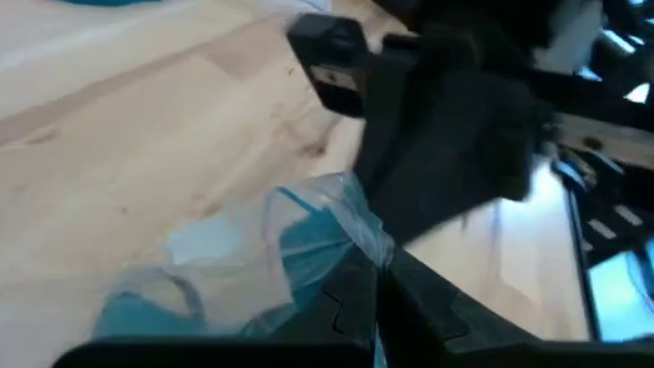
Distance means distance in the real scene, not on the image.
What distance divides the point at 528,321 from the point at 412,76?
0.258m

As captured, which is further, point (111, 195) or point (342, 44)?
point (111, 195)

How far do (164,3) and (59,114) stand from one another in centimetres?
16.9

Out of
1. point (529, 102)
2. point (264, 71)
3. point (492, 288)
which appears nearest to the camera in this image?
point (529, 102)

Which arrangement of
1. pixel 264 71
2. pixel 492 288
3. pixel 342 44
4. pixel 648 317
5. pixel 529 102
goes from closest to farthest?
pixel 529 102 → pixel 342 44 → pixel 492 288 → pixel 264 71 → pixel 648 317

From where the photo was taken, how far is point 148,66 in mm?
289

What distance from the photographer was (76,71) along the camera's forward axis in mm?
254

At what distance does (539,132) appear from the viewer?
0.447ft

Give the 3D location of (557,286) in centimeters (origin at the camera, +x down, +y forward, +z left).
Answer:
(9.4, 37.1, -21.3)

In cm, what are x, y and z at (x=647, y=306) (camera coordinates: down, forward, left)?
(56.4, 184.4, -148.0)

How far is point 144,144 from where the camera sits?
24.4 cm

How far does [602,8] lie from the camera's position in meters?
0.168

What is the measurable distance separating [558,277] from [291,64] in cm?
32.5

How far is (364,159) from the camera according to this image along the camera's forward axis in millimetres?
152

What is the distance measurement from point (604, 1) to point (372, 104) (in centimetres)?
10.6

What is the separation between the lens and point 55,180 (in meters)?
0.202

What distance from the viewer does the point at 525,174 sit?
14.2 centimetres

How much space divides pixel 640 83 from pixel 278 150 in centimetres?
22.6

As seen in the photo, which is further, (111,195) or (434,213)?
(111,195)

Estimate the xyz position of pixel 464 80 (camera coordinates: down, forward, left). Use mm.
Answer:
(-35, 137, -47)

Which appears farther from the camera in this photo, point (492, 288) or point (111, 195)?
point (492, 288)

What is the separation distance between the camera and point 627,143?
122 mm

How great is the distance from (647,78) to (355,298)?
0.336 feet
